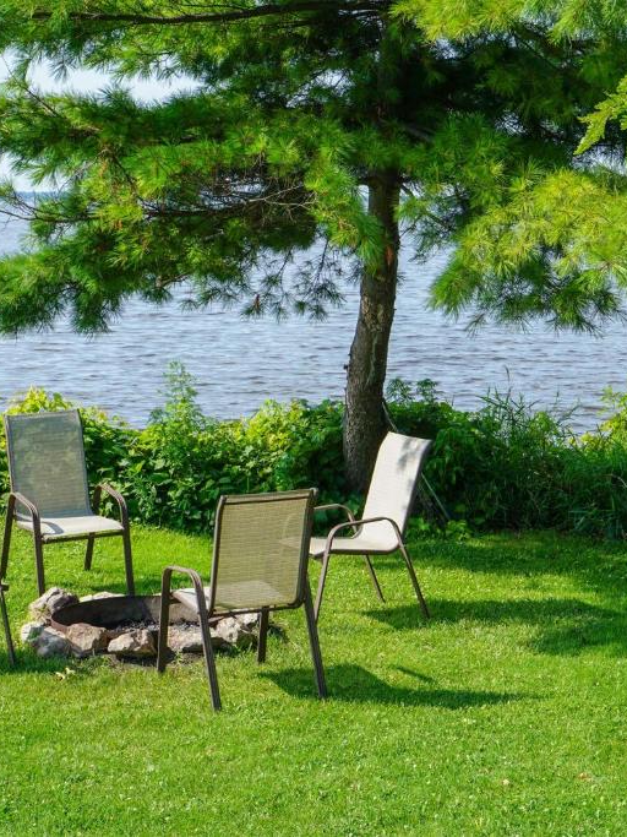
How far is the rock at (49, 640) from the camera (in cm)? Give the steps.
Edge pixels: (32, 644), (71, 644)
Real span: about 18.0 cm
Span in pixels = 71 - 32 = 39 px
Focal length: about 1250 px
Distance from the camera = focal length * real span / span in pixels = 1250 * 18.0 / 39 = 576.9 cm
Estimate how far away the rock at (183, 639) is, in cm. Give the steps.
Edge pixels: (167, 640), (202, 640)
Real span: about 16.1 cm
Span in pixels = 202 - 167 = 35 px
Distance from the camera = focal length * real span / span in pixels = 1250 * 16.1 / 35 = 575.0 cm
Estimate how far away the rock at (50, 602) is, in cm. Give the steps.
Edge pixels: (28, 620), (70, 591)
Real span: about 25.4 cm
Span in pixels = sqrt((70 - 28)^2 + (620 - 591)^2) = 51 px
Distance from the camera = focal length * real span / span in pixels = 1250 * 25.4 / 51 = 622.5 cm
